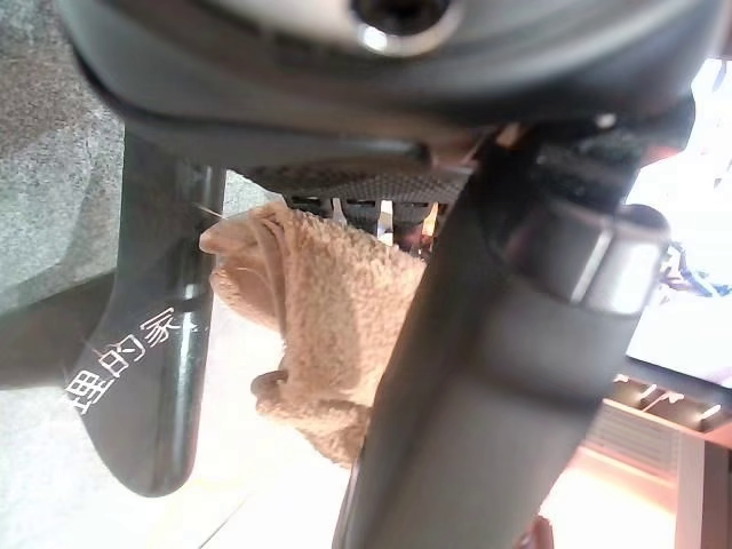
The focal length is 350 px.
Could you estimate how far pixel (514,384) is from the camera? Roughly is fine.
Maybe 7cm.
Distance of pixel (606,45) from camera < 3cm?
no
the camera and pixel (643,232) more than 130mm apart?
no
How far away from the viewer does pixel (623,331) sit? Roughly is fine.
I'd say 6cm.
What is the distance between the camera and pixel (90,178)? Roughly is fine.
Maybe 45cm.
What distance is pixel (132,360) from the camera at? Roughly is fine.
Around 25cm.
